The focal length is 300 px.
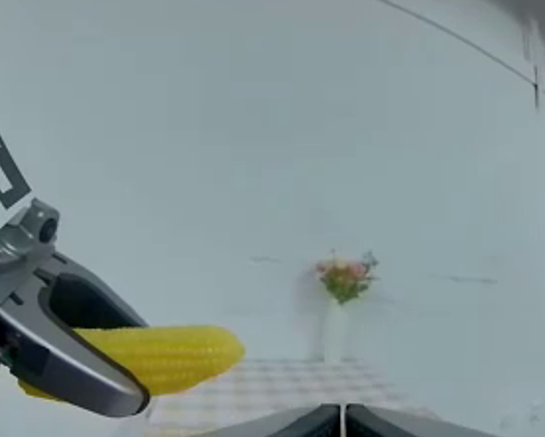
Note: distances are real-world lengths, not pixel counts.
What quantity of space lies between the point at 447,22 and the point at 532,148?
711mm

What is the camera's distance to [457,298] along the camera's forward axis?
0.951m

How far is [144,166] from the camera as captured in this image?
2.883ft

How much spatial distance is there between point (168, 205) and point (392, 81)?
86.4 centimetres

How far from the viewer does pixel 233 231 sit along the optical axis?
89.0 cm

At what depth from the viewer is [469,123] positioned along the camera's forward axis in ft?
3.335

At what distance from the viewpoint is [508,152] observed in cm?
103.4

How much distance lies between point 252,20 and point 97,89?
53.5 cm

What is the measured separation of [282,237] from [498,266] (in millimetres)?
912

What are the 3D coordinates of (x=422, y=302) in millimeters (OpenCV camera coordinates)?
(525, 296, 933)

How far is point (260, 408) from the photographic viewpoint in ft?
1.836

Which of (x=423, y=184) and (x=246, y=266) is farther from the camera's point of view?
(x=423, y=184)

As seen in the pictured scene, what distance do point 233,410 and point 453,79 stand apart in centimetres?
135.5

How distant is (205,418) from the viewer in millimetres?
508

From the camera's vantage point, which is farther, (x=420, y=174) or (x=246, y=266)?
(x=420, y=174)

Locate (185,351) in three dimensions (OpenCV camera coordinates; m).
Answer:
(-0.058, 0.083, 0.182)

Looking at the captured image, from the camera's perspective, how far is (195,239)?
0.877 meters

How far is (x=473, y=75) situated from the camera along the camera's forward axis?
3.421 feet

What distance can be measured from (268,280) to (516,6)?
6.435ft

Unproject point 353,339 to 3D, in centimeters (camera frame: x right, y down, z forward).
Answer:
(25.4, 39.9, 89.7)

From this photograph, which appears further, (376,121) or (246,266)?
(376,121)
